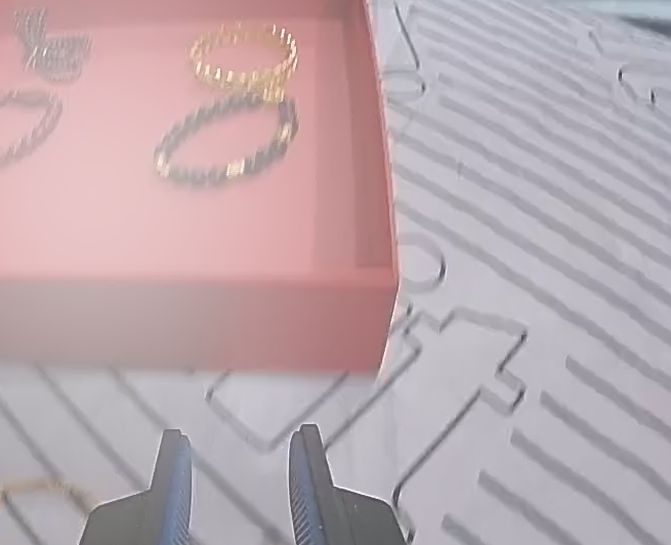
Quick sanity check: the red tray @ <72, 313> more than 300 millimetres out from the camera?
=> nope
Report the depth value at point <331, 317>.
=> 177 millimetres
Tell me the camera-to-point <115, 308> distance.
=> 174 millimetres
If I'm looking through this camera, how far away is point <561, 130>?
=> 299 millimetres
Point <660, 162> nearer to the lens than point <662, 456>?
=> nope
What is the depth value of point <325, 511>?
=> 96 millimetres
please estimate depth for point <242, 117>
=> 291 millimetres
